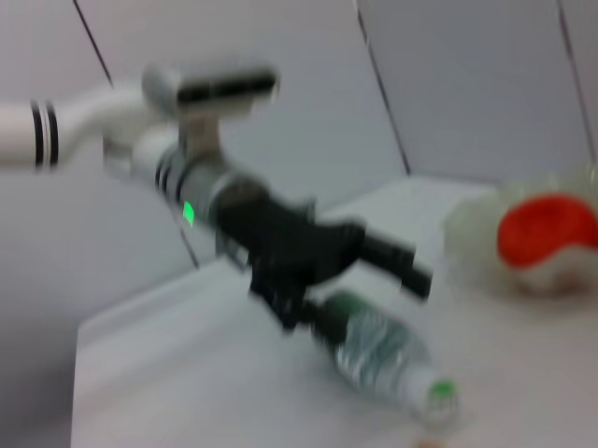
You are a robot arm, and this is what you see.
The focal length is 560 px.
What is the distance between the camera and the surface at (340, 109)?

It's 96.5 cm away.

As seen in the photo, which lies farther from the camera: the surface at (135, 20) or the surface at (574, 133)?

The farther one is the surface at (135, 20).

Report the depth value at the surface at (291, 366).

It's roughly 52.0 cm from the lens.

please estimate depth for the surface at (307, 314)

Roughly 37.5 cm.

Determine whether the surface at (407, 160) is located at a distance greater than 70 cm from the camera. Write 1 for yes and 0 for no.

1

